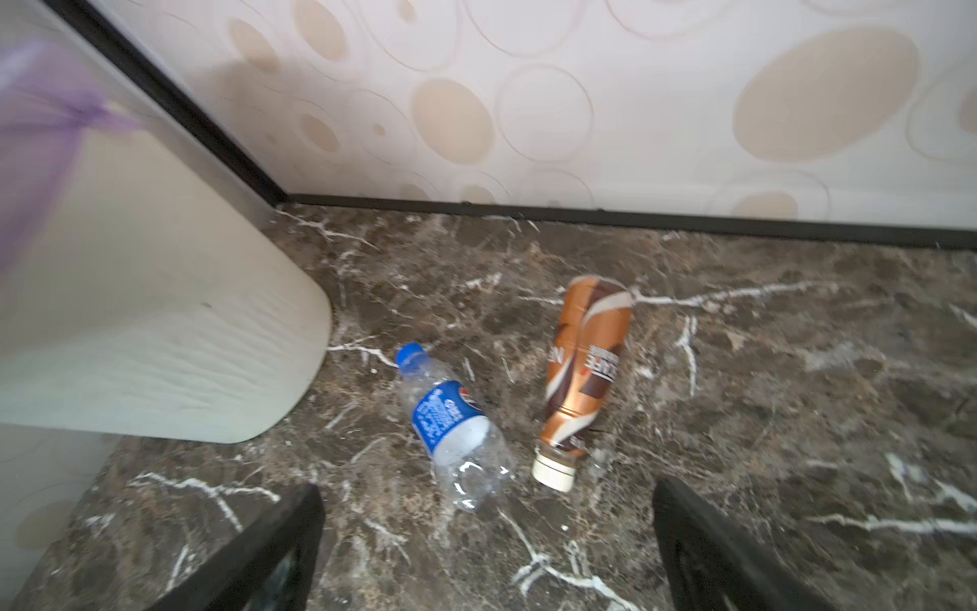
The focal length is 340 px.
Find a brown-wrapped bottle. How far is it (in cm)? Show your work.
Location: (581, 370)
Opposite edges: (547, 375), (607, 390)
Size in the image = √((607 - 547)² + (390 - 375)²) = 62 px
Actual size ≈ 4.9 cm
Distance = focal length × actual size / size in the image = 340 × 4.9 / 62 = 26.9 cm
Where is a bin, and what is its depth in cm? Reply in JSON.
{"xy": [158, 344], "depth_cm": 27.1}
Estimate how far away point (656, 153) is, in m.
0.349
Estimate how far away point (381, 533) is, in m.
0.314
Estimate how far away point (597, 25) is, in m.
0.276
